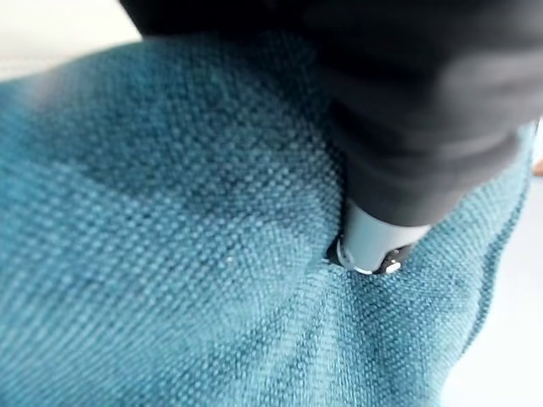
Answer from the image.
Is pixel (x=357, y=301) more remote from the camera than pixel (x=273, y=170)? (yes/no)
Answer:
yes
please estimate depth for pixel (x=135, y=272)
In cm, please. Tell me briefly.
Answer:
Somewhere near 6.1 cm.
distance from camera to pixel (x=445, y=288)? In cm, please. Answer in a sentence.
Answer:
I'd estimate 9.3 cm.
